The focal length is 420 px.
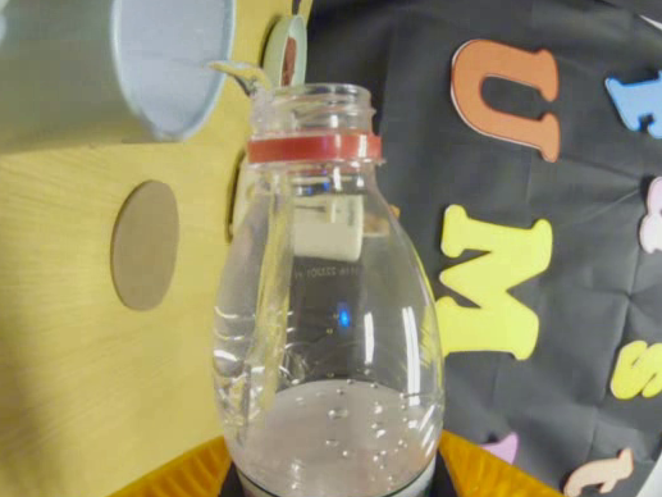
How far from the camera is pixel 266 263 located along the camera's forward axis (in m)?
0.09

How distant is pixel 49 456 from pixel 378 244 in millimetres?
238

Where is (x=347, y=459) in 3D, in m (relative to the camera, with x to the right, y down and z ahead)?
(0.004, 0.055, 0.085)

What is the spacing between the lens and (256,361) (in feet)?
0.29

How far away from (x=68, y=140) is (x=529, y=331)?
0.99 meters

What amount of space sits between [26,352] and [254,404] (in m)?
0.16

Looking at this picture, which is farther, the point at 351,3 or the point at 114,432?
the point at 351,3

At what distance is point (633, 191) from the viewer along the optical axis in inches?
36.24

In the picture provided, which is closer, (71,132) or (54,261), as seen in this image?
(71,132)

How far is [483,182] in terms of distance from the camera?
0.87m

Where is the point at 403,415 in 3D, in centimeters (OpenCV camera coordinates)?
(1.7, 4.4, 8.9)

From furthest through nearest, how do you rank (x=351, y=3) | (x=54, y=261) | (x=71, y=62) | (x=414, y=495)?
(x=351, y=3), (x=54, y=261), (x=414, y=495), (x=71, y=62)

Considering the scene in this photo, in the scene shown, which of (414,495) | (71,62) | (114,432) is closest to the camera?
(71,62)

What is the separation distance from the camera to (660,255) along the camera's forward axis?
93.7cm

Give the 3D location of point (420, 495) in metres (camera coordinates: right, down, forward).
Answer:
(0.024, 0.076, 0.094)

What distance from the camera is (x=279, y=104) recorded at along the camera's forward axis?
0.09 m

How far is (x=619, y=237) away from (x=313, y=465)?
1.13 m

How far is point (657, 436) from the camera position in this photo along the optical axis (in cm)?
95.5

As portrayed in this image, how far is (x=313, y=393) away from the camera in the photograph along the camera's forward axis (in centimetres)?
8.6

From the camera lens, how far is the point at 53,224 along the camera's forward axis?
192 millimetres

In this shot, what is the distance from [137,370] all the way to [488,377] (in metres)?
0.81

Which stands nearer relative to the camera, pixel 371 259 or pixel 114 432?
pixel 371 259

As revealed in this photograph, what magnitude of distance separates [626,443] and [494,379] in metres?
0.66
